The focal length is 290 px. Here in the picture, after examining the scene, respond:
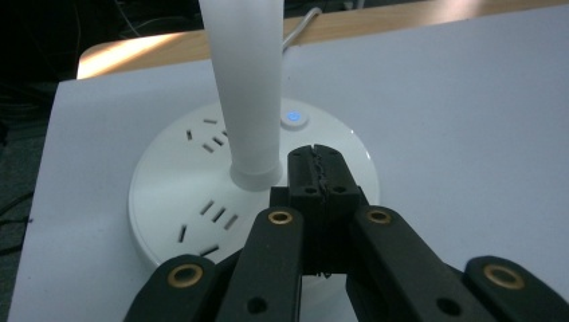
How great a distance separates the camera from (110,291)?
5.19 inches

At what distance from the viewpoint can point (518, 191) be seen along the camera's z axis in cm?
17.2

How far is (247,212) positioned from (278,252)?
6.6cm

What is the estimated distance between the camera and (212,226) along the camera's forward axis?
0.393ft

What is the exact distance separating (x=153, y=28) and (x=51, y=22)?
48.6 centimetres

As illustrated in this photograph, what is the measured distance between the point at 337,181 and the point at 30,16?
1.679m

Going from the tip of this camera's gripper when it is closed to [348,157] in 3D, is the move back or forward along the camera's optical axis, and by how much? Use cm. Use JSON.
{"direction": "forward", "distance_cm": 3.3}

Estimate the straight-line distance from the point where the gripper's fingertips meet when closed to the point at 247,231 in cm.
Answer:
3.3

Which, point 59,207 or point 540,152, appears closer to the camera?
point 59,207

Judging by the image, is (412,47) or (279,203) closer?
(279,203)

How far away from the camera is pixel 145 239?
0.380ft

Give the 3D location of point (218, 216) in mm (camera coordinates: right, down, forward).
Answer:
(-28, 23, 122)

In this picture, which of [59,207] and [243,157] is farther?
[59,207]

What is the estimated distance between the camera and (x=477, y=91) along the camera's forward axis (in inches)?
9.18

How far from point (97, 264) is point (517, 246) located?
0.694 ft

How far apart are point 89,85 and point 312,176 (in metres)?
0.223

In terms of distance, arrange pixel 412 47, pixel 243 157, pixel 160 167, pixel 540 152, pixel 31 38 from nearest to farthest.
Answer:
pixel 243 157 < pixel 160 167 < pixel 540 152 < pixel 412 47 < pixel 31 38

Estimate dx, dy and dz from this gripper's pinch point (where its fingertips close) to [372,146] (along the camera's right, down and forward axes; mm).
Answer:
(48, -17, 79)

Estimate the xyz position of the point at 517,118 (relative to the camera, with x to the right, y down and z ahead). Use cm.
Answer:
(17.2, -3.2, 21.4)

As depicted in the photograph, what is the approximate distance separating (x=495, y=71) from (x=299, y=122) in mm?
207

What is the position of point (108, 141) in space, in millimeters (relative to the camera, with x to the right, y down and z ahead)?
(-116, -13, 191)

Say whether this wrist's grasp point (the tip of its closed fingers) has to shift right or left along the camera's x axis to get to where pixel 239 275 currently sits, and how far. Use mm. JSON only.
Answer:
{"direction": "left", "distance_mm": 18}

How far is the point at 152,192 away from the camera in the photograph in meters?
0.130

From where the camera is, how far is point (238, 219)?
0.122 metres

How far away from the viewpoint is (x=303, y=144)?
0.151m

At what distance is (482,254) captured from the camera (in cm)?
14.7

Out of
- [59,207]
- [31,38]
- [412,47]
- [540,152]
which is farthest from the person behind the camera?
[31,38]
